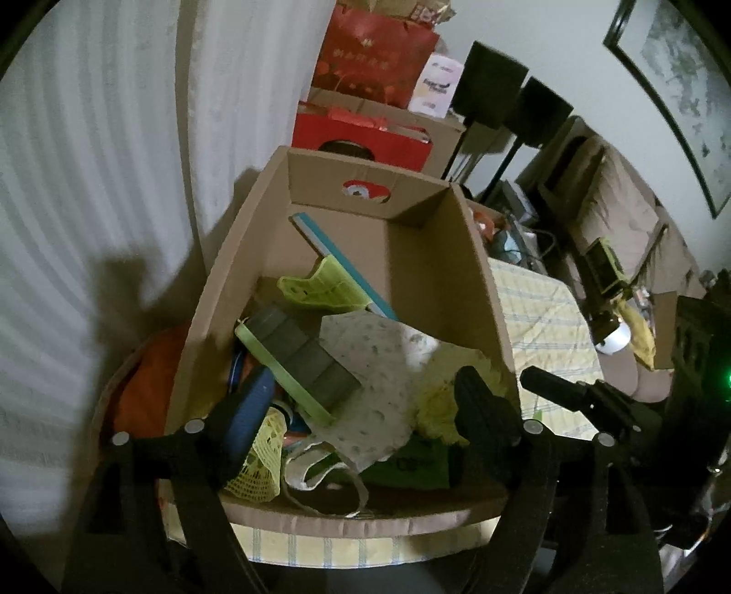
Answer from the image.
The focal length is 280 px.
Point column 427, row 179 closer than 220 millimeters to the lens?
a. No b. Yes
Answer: a
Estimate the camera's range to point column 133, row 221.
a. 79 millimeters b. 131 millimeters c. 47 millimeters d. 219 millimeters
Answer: d
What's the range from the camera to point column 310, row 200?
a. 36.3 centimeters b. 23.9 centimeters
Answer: a
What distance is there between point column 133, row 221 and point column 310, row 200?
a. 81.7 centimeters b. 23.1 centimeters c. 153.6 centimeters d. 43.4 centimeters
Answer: b
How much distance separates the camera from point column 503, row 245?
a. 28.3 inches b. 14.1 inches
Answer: a
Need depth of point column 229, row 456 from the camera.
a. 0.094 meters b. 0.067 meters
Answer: b
